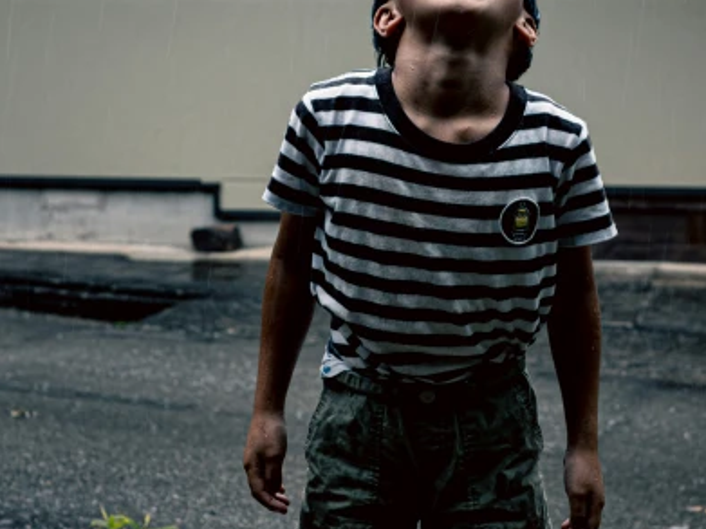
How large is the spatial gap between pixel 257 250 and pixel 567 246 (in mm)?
8179

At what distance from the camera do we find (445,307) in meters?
2.53

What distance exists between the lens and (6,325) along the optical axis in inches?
331

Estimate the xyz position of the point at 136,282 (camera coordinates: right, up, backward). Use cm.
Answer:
(-134, -11, -958)

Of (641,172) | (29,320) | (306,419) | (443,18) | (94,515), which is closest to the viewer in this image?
(443,18)

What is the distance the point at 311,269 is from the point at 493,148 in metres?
0.42

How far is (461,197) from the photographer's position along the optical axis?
251 centimetres

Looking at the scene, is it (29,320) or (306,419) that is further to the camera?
(29,320)

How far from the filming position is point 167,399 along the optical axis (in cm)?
682

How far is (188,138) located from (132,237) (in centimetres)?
83

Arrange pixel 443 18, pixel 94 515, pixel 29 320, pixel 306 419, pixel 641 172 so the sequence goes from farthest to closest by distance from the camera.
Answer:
pixel 641 172
pixel 29 320
pixel 306 419
pixel 94 515
pixel 443 18

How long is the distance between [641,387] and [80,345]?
9.37 ft

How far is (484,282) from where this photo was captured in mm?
2533

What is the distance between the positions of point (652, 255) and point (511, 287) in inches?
312

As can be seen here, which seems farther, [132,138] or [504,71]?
[132,138]

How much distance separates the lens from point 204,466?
5.78 m

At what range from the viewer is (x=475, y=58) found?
8.34 feet

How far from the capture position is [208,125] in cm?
1087

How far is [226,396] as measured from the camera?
22.6ft

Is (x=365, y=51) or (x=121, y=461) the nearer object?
(x=121, y=461)

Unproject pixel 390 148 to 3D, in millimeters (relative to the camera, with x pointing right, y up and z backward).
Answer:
(63, 192, -2536)

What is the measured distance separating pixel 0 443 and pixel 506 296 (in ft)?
12.8

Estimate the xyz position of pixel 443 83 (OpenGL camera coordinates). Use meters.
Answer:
(0.15, 0.30, -2.54)
